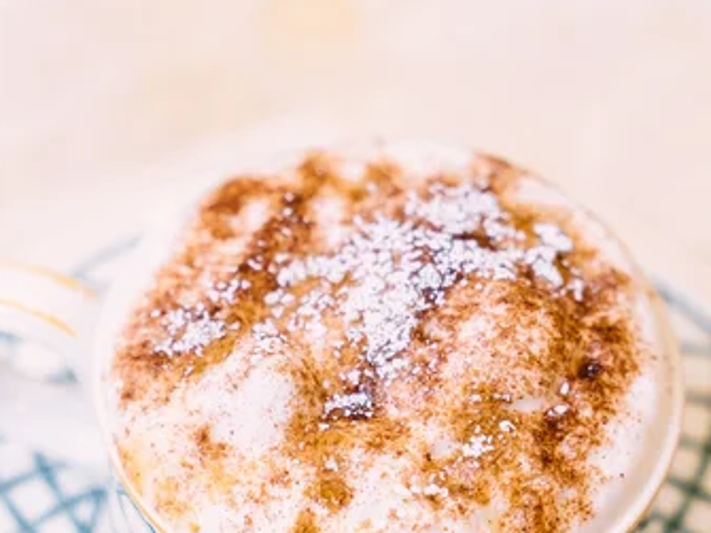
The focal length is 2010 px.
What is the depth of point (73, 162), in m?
0.451
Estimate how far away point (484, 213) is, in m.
0.331
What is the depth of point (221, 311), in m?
0.319
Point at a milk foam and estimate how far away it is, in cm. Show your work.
Location: (393, 500)
Edge pixels: (126, 461), (652, 347)
Size in pixels = √((652 − 126)² + (461 − 347)²) = 538 px
Real size ≈ 8.1 cm
Distance from the camera = focal length × real size / size in pixels = 2010 × 8.1 / 538 = 30.3 cm
